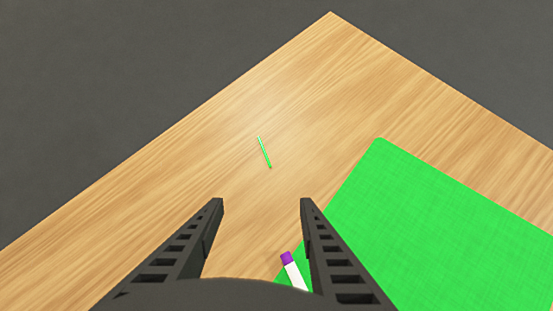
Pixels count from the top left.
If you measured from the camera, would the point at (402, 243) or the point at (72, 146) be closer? point at (402, 243)
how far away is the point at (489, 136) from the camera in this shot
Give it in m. 0.29
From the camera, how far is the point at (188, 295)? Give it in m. 0.04
